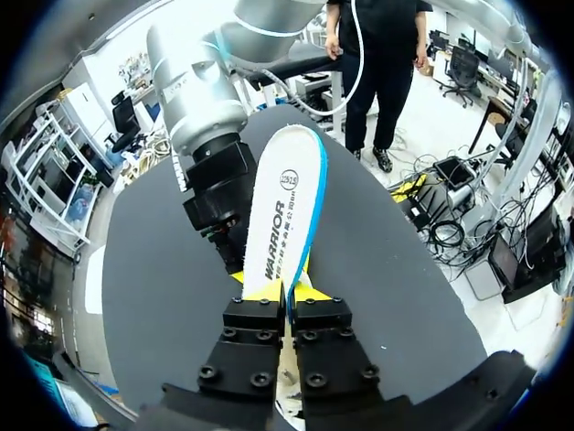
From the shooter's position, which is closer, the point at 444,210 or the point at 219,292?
the point at 219,292

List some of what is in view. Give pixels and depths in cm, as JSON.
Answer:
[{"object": "insole", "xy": [285, 211], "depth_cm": 11.3}]

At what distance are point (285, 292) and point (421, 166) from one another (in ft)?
5.38

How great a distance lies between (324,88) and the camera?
5.453 feet

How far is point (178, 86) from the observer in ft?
0.48

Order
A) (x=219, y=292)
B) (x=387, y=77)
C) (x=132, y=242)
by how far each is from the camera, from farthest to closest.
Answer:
(x=387, y=77)
(x=132, y=242)
(x=219, y=292)

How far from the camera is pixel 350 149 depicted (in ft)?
4.18

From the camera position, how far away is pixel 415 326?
0.18 m

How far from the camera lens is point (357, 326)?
0.674ft

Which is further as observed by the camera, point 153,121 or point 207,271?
point 153,121

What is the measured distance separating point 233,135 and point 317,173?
0.441ft

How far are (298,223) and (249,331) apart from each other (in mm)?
62

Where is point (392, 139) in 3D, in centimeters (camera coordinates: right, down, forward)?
(75.8, -54.2, 116.3)

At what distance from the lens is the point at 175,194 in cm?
40.1

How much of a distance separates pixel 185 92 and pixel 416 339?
402 mm

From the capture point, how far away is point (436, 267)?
21.5cm

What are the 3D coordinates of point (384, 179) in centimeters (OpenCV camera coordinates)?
(69.2, -25.2, 123.7)

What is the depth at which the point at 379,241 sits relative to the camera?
0.848 feet
